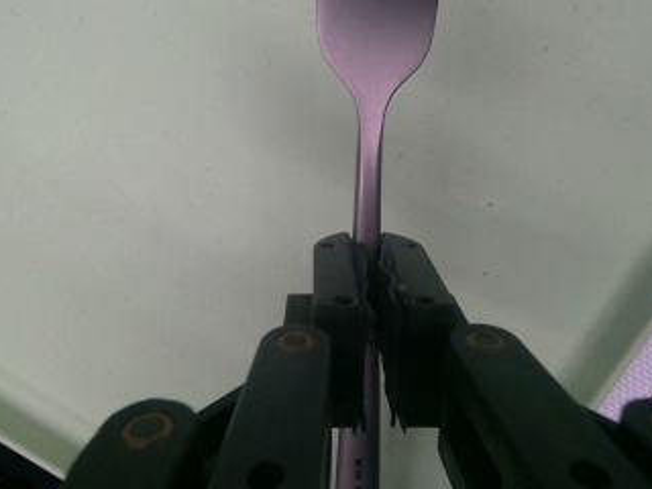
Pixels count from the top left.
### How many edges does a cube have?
12 edges

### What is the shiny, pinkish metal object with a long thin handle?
It looks like a fork, with its end cut off by the top of the photo.

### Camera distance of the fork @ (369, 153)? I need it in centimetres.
8.7 centimetres.

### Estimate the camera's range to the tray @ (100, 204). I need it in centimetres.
16.0 centimetres.

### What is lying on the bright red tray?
The tray is pale grey-white, not red.

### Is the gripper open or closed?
Closed around a thin handle.

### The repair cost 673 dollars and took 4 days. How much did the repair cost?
673 dollars

